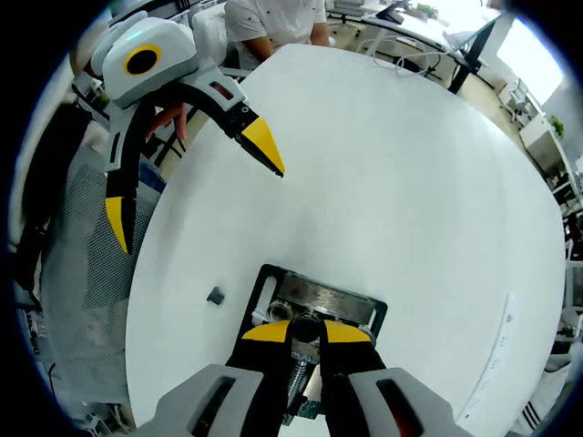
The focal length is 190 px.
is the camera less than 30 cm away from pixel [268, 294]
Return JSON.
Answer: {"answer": true}
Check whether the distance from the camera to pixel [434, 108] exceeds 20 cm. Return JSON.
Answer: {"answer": true}
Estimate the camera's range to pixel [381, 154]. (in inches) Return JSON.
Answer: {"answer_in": 8.9}
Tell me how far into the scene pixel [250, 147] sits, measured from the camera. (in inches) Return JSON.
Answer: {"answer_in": 5.4}
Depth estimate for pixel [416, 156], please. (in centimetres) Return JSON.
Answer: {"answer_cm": 22.6}
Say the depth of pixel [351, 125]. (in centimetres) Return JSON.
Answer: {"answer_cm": 23.9}
